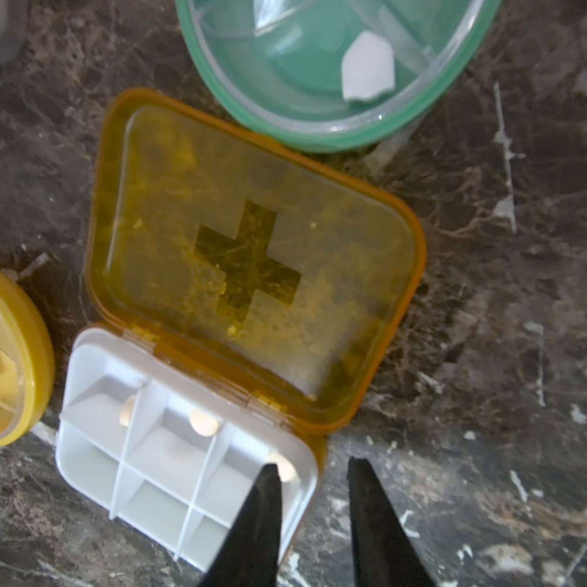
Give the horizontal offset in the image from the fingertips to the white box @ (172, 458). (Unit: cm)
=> 5.1 centimetres to the left.
